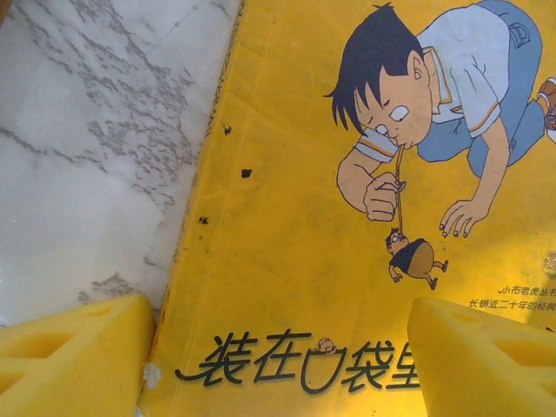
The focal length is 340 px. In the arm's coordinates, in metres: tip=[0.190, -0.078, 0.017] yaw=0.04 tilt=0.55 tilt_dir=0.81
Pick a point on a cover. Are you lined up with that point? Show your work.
Cover: pixel (304, 261)
Going straight down, the gripper lands at: (280, 312)
Offset right in the picture ≈ 0.007 m
Offset up in the picture ≈ 0.015 m
Picture right, in the arm's axes = (cos(yaw), sin(yaw)) = (cos(0.04), sin(0.04)) = (0.999, 0.040)
Picture up, in the arm's axes = (-sin(yaw), cos(yaw)) = (-0.040, 0.999)
Move = offset right * picture right + offset up * picture up = 0.007 * (0.999, 0.040) + 0.015 * (-0.040, 0.999) = (0.006, 0.015) m
New position = tip + move = (0.190, -0.078) + (0.006, 0.015) = (0.196, -0.063) m
Length of the move = sqrt(0.006^2 + 0.015^2) = 0.016 m
Lined up (within 0.02 m)? 0.016 < 0.02, so yes
